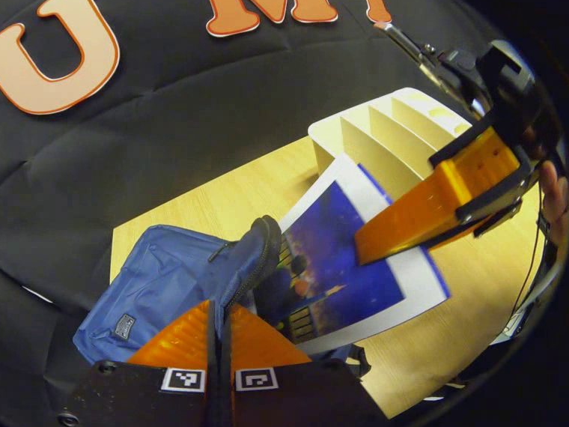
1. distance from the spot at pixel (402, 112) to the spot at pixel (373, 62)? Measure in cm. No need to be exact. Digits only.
35
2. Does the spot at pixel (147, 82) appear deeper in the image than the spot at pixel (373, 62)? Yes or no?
no
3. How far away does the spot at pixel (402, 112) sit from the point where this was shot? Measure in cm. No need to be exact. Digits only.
46
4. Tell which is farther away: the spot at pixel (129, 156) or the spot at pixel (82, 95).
spot at pixel (129, 156)
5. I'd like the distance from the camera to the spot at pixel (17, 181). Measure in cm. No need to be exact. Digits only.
28
